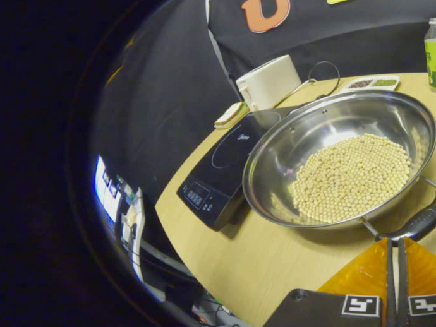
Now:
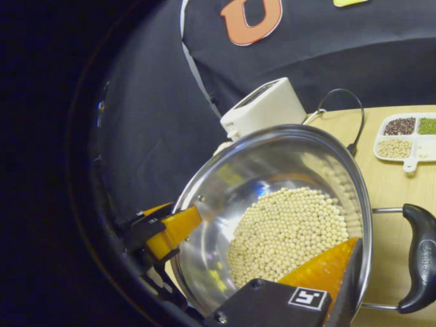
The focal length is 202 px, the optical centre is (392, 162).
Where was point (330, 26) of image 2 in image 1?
[324, 18]
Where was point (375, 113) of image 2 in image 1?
[349, 79]
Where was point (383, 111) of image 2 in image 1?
[355, 77]
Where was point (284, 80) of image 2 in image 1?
[286, 57]
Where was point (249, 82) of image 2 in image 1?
[261, 61]
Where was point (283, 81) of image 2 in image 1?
[284, 57]
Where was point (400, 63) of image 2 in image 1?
[375, 44]
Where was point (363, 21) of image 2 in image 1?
[348, 13]
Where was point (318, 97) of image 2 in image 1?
[314, 72]
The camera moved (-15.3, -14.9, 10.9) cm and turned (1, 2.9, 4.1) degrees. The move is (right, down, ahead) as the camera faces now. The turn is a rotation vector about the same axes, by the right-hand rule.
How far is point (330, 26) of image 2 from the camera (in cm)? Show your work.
Same point in image 1: (324, 18)
Lens distortion: too large to triangulate
Depth by eye ≈ 42.9 cm
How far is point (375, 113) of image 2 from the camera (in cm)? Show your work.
Same point in image 1: (349, 79)
Lens distortion: too large to triangulate
Depth by eye ≈ 51.4 cm
